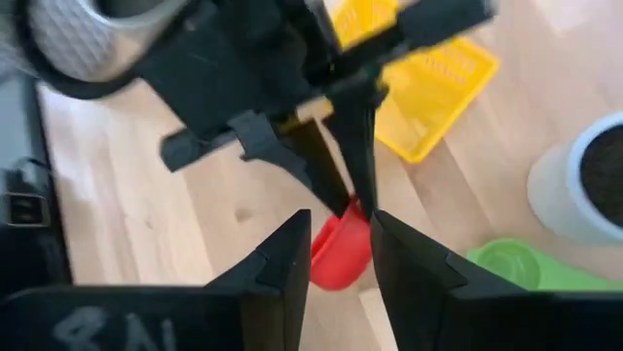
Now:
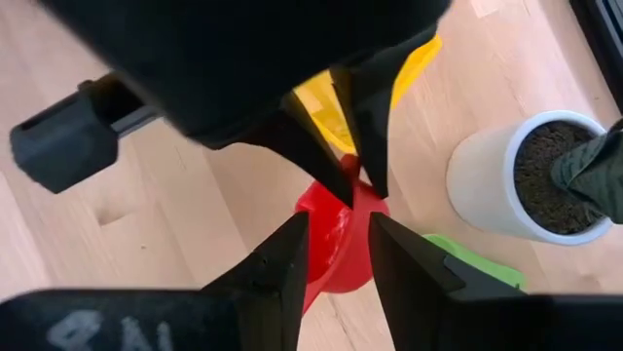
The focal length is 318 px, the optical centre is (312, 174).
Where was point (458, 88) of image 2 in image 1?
[537, 101]
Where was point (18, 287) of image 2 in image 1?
[192, 261]
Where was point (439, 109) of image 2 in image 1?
[515, 123]
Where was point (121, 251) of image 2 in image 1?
[250, 241]
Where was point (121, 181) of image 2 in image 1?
[251, 192]
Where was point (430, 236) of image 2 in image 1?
[505, 241]
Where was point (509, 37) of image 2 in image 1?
[599, 44]
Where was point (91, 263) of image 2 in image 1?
[231, 249]
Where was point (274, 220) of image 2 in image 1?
hidden
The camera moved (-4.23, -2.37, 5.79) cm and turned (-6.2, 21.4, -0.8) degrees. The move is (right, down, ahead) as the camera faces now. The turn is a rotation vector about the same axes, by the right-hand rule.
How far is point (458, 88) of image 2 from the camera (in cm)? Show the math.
Same point in image 1: (537, 101)
Lens distortion: small
Corrected for the turn = (537, 101) rotated by (6.2, -21.4, 0.8) degrees = (395, 81)
Parallax in x = 395 − 458 = -63 px
Pixels from centre = 395 − 312 = 83 px
Depth = (focal length × move right − pixels from centre × move ahead) / parallax = (318 × (-4.23) − 83 × 5.79) / (-63) = (-1345.14 − 480.57) / (-63) = -1825.71 / (-63) = 29.0 cm
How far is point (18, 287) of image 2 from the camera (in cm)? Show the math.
Same point in image 1: (192, 261)
Lens distortion: small
Corrected for the turn = (192, 261) rotated by (6.2, -21.4, 0.8) degrees = (30, 239)
Parallax in y = 239 − 287 = -48 px
Pixels from centre = 239 − 174 = 65 px
Depth = (focal length × move down − pixels from centre × move ahead) / parallax = (318 × (-2.37) − 65 × 5.79) / (-48) = (-753.66 − 376.35) / (-48) = -1130.01 / (-48) = 23.5 cm
